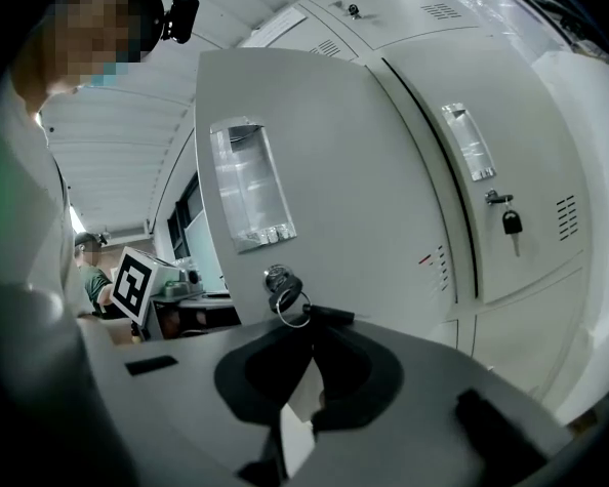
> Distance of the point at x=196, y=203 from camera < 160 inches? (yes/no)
Yes
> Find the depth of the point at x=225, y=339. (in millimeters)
Looks like 65 millimeters.
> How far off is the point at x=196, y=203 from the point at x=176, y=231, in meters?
I get 1.260 meters.
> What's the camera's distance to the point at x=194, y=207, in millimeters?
Around 2366 millimeters.
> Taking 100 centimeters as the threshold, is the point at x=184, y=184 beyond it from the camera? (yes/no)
Yes
